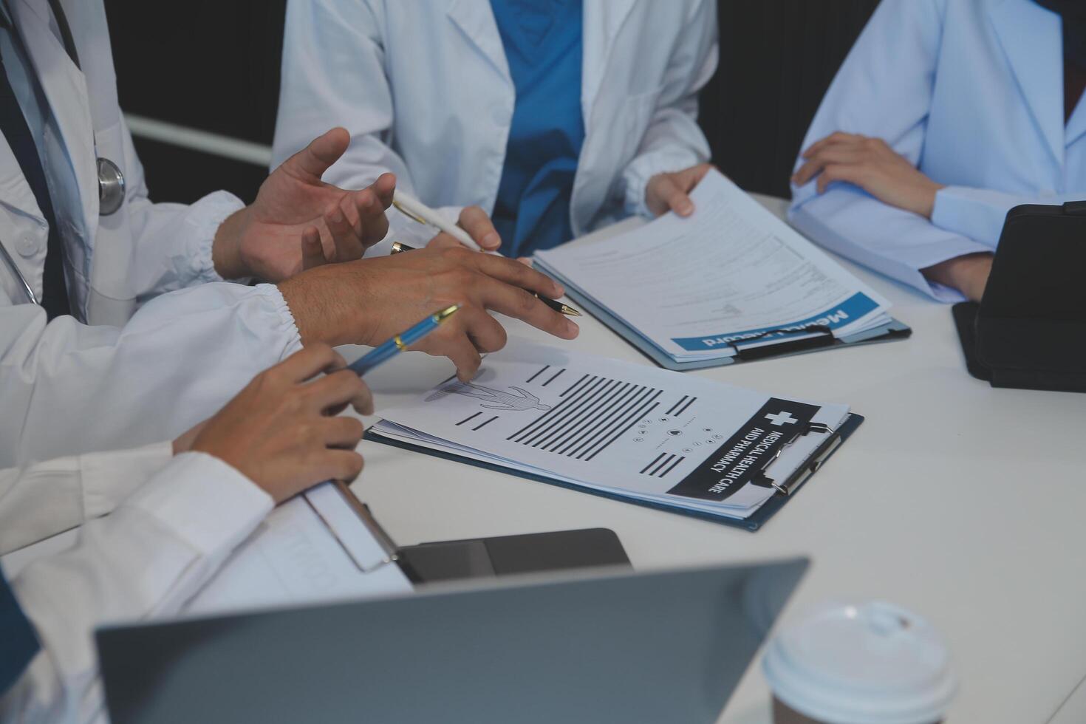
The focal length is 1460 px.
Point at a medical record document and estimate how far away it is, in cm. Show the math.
Position in the image: (617, 429)
Edge pixels: (386, 413), (815, 448)
Span in pixels = √((815 − 386)² + (448 − 413)²) = 430 px
Real span ≈ 28.2 cm
Distance from the camera = focal length × real span ÷ span in pixels = 1460 × 28.2 ÷ 430 = 95.7 cm
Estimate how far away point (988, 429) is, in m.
0.99
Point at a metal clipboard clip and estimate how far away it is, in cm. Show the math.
Position in the image: (793, 343)
Edge pixels: (732, 349), (832, 332)
Span in pixels = √((832 − 732)² + (349 − 332)²) = 101 px
Real span ≈ 7.6 cm
Distance from the camera = focal length × real span ÷ span in pixels = 1460 × 7.6 ÷ 101 = 109.9 cm
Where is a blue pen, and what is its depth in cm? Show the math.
Position in the image: (401, 342)
Edge pixels: (353, 370), (459, 305)
Span in pixels = √((459 − 353)² + (370 − 305)²) = 124 px
Real span ≈ 7.3 cm
Distance from the camera = focal length × real span ÷ span in pixels = 1460 × 7.3 ÷ 124 = 86.0 cm
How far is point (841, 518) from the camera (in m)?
0.89
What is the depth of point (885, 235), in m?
1.25
